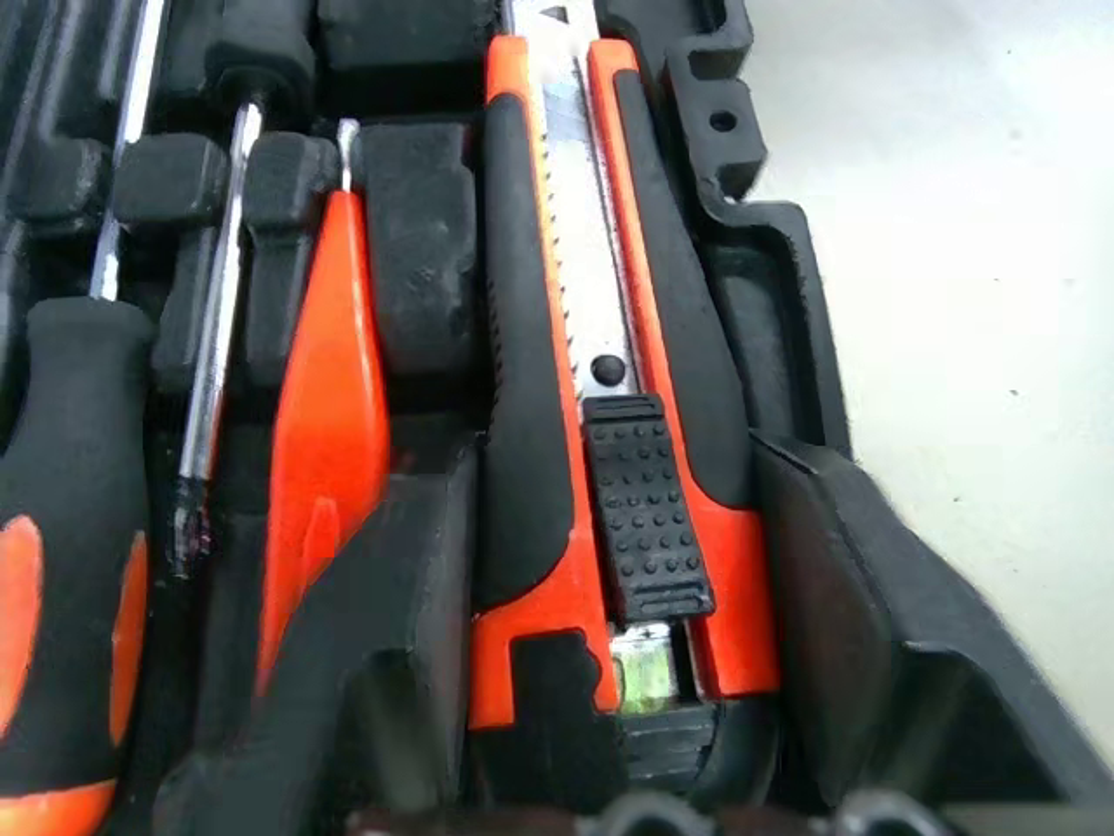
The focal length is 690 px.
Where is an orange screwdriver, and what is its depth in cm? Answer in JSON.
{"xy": [331, 460], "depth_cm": 9.1}
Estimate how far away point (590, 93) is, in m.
0.13
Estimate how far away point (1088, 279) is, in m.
0.13
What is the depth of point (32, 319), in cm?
10.2
